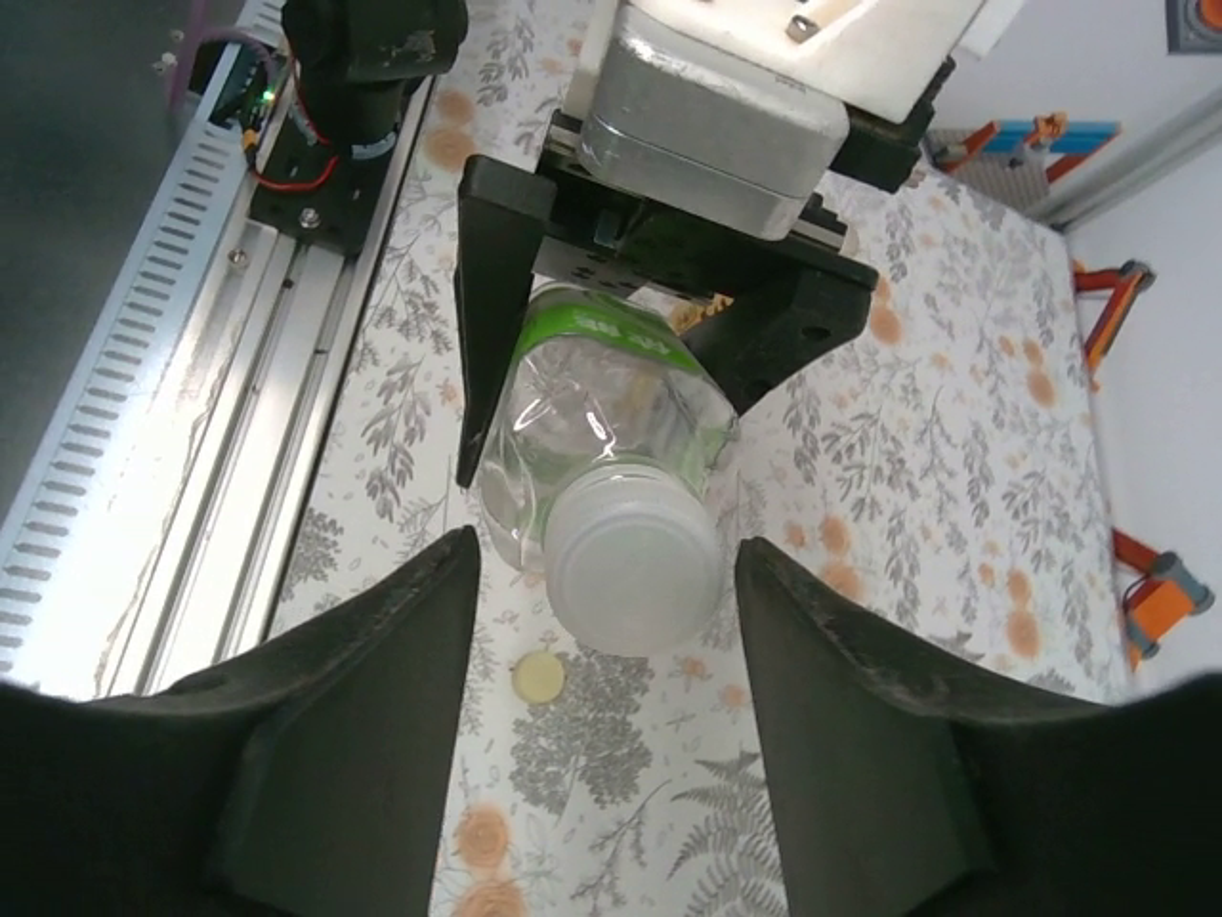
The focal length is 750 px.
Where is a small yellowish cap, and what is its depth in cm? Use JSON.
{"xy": [545, 675], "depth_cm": 45.0}
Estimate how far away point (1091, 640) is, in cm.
66.5
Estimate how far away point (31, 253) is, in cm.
41.1
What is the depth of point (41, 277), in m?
0.408
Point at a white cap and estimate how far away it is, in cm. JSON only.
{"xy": [631, 564], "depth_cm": 13.3}
